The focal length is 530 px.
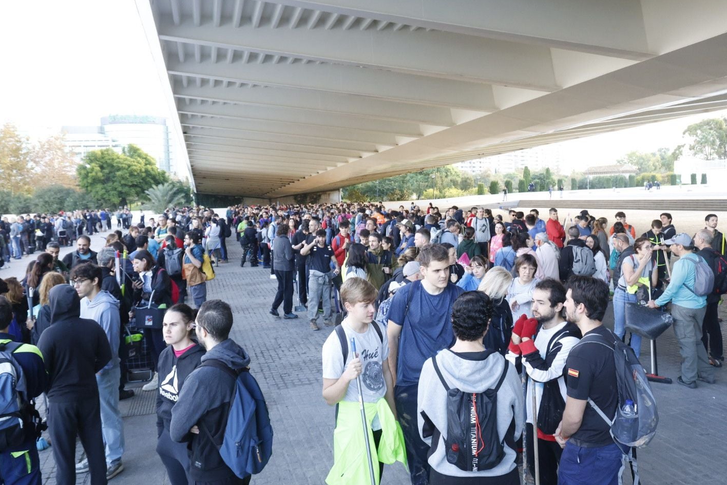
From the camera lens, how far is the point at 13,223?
24.6 m

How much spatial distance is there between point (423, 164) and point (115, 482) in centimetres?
4001

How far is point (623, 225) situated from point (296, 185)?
42.9 meters

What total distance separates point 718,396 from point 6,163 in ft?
239

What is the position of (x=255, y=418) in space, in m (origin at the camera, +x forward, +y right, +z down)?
(2.91, -0.59, 0.96)

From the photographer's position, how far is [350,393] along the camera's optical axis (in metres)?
3.20

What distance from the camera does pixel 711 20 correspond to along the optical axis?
8.37 meters

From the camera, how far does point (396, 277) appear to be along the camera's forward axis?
5.62 meters

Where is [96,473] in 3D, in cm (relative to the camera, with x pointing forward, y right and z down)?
(410, -204, 177)

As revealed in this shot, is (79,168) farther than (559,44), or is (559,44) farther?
(79,168)

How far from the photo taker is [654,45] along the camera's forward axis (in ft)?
30.4

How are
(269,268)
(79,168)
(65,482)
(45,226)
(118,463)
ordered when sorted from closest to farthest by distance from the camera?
(65,482) < (118,463) < (269,268) < (45,226) < (79,168)

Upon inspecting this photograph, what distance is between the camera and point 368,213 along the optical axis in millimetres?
19575

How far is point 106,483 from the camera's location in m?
4.16

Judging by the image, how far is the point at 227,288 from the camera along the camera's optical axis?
47.6 ft

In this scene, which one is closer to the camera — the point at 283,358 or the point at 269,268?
the point at 283,358

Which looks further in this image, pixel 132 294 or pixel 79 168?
pixel 79 168

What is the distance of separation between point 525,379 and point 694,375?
3.38 m

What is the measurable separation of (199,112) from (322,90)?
17.1 ft

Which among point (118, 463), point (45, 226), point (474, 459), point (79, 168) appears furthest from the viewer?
point (79, 168)

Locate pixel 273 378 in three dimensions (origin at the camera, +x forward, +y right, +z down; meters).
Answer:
(7.02, -1.18, 1.79)

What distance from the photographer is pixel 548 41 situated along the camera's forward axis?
9.02 m

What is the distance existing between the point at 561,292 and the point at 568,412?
995mm
